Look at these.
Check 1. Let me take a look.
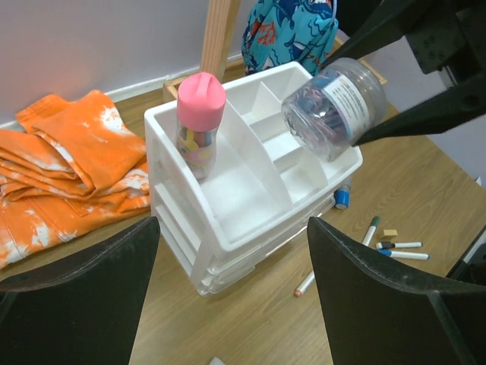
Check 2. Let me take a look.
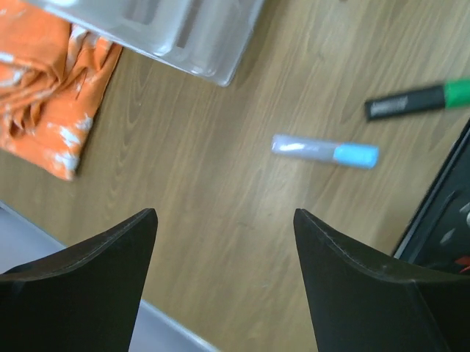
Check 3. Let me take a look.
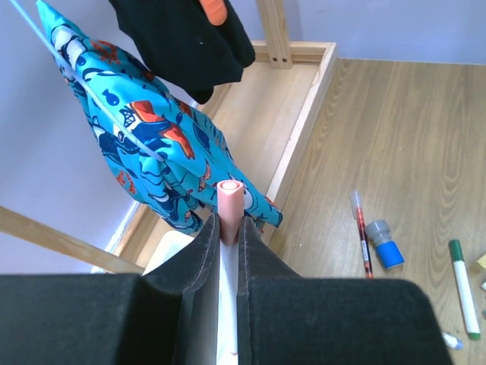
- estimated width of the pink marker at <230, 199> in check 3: 1.2 cm
